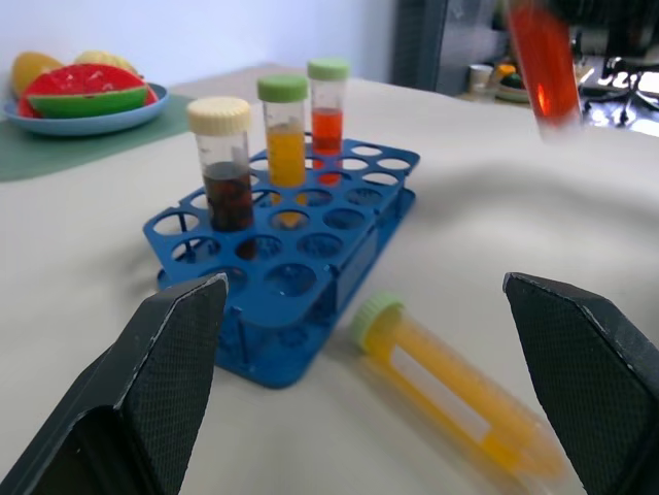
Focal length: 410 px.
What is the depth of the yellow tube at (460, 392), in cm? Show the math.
True size ≈ 3.2 cm
Edges: (436, 422), (478, 371)
Size in the image = √((478 - 436)² + (422 - 371)²) = 66 px
Depth = focal length × true size / size in the image = 410 × 3.2 / 66 = 19.9 cm
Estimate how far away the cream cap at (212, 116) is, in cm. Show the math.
True size ≈ 3.3 cm
Edges: (187, 116), (250, 116)
Size in the image = 250 - 187 = 63 px
Depth = focal length × true size / size in the image = 410 × 3.3 / 63 = 21.5 cm
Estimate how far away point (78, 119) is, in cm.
47.2
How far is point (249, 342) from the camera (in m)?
0.225
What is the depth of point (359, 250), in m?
0.252
